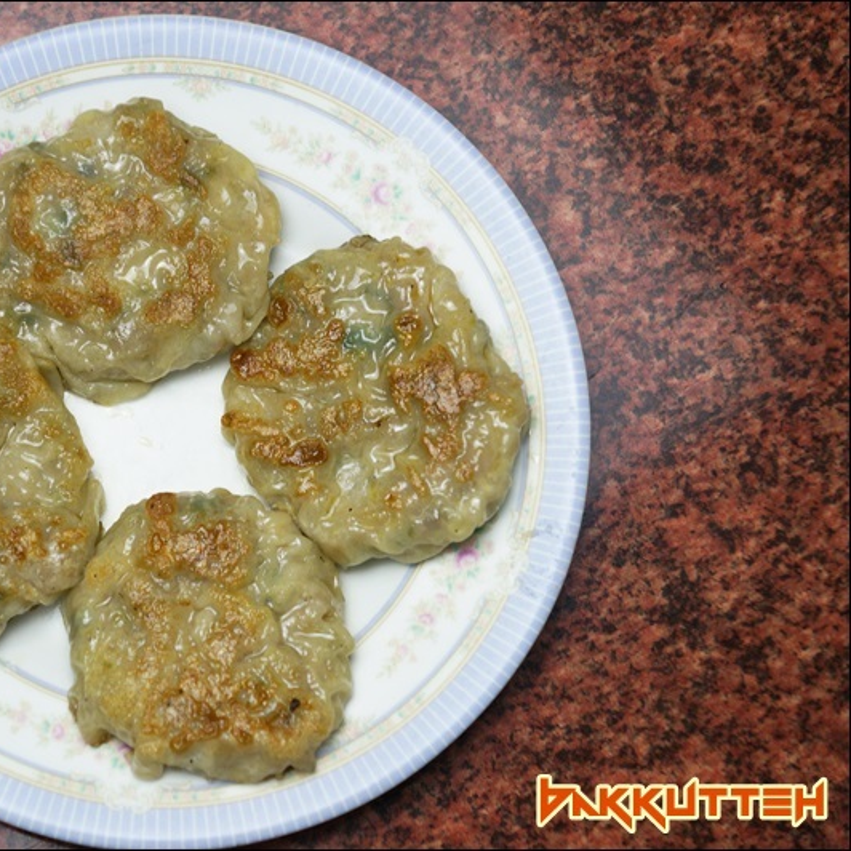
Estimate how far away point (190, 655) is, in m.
0.91
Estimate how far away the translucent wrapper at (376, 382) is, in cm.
92.7
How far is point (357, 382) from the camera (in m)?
0.92
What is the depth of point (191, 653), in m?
0.91
